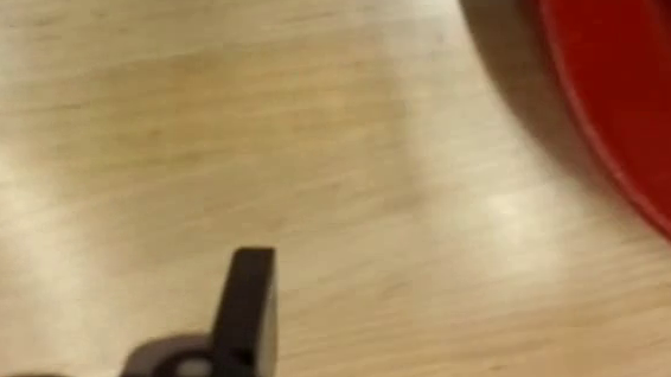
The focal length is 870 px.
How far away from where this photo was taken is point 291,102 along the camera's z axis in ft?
0.703

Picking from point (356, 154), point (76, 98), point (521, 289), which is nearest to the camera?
point (76, 98)

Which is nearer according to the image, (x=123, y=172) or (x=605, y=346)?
(x=123, y=172)

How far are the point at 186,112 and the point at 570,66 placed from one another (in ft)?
0.301

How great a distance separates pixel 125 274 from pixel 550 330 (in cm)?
12.4

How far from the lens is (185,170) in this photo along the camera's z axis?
8.38 inches

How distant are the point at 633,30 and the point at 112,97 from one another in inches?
5.01

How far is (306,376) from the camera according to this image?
240 mm

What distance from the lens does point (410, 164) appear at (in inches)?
8.97

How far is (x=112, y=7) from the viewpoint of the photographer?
19.7cm

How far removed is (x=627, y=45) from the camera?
8.37 inches

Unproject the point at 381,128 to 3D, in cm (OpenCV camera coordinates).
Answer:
(1.2, -1.5, 22.3)

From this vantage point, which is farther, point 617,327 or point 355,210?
point 617,327

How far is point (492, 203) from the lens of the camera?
0.781ft

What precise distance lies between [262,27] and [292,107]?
21 millimetres

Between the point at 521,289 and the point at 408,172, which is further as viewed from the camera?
the point at 521,289

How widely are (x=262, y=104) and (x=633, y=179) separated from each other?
95 millimetres

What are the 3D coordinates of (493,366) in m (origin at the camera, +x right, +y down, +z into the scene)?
(0.047, 0.053, 0.256)

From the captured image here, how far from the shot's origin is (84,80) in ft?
0.657

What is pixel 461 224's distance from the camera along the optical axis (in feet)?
0.780

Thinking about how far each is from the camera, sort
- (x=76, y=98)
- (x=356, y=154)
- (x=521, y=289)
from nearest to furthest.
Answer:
(x=76, y=98) → (x=356, y=154) → (x=521, y=289)

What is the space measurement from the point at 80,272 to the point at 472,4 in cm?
11.8

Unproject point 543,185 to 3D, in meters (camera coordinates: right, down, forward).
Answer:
(0.058, -0.001, 0.241)
